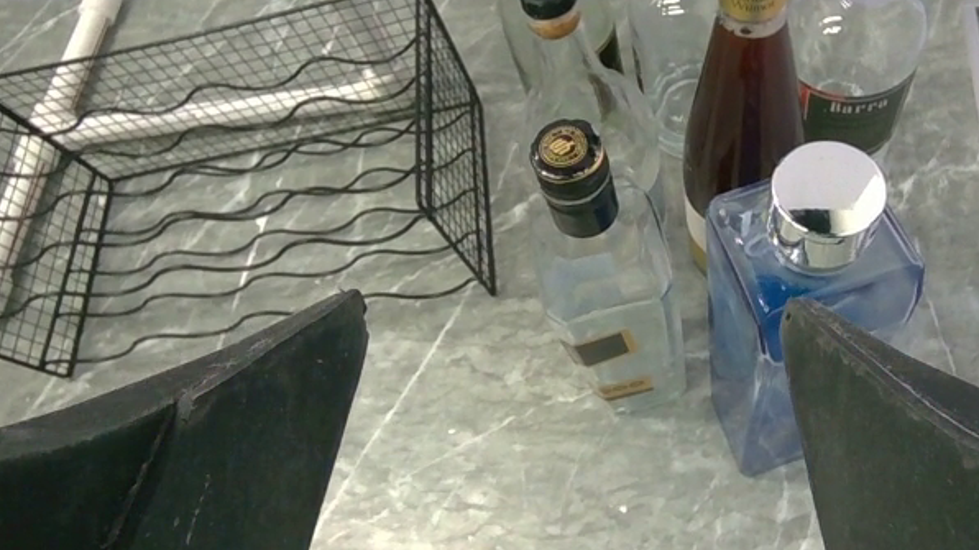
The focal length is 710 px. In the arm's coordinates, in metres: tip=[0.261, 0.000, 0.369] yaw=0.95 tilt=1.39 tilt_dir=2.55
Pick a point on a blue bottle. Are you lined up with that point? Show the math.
Blue bottle: at (804, 233)
Spot straight below the gripper: (682, 518)
Error right in the picture ≈ 0.058 m
Error up in the picture ≈ 0.044 m
Picture right, in the arm's axes = (cos(yaw), sin(yaw)) = (cos(0.95), sin(0.95)) = (0.582, 0.813)
Picture up, in the arm's axes = (-sin(yaw), cos(yaw)) = (-0.813, 0.582)
Move = error right × picture right + error up × picture up = 0.058 × (0.582, 0.813) + 0.044 × (-0.813, 0.582) = (-0.002, 0.073) m
Target = tip + move = (0.261, 0.000) + (-0.002, 0.073) = (0.259, 0.073) m
Length of the move = √((-0.002)² + 0.073²) = 0.073 m
Lined up (within 0.02 m)? 0.073 ≥ 0.02, so no
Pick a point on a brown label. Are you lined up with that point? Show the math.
Brown label: at (634, 386)
Spot straight below the gripper: (682, 518)
Error right in the picture ≈ -0.021 m
Error up in the picture ≈ 0.070 m
Picture right, in the arm's axes = (cos(yaw), sin(yaw)) = (cos(0.95), sin(0.95)) = (0.582, 0.813)
Picture up, in the arm's axes = (-sin(yaw), cos(yaw)) = (-0.813, 0.582)
Move = error right × picture right + error up × picture up = -0.021 × (0.582, 0.813) + 0.070 × (-0.813, 0.582) = (-0.069, 0.024) m
Target = tip + move = (0.261, 0.000) + (-0.069, 0.024) = (0.192, 0.024) m
Length of the move = √((-0.069)² + 0.024²) = 0.073 m
Lined up (within 0.02 m)? 0.073 ≥ 0.02, so no
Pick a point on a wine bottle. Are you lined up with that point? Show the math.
Wine bottle: at (746, 115)
Spot straight below the gripper: (682, 518)
Error right in the picture ≈ 0.055 m
Error up in the picture ≈ 0.171 m
Picture right, in the arm's axes = (cos(yaw), sin(yaw)) = (cos(0.95), sin(0.95)) = (0.582, 0.813)
Picture up, in the arm's axes = (-sin(yaw), cos(yaw)) = (-0.813, 0.582)
Move = error right × picture right + error up × picture up = 0.055 × (0.582, 0.813) + 0.171 × (-0.813, 0.582) = (-0.107, 0.144) m
Target = tip + move = (0.261, 0.000) + (-0.107, 0.144) = (0.154, 0.144) m
Length of the move = √((-0.107)² + 0.144²) = 0.179 m
Lined up (within 0.02 m)? 0.179 ≥ 0.02, so no
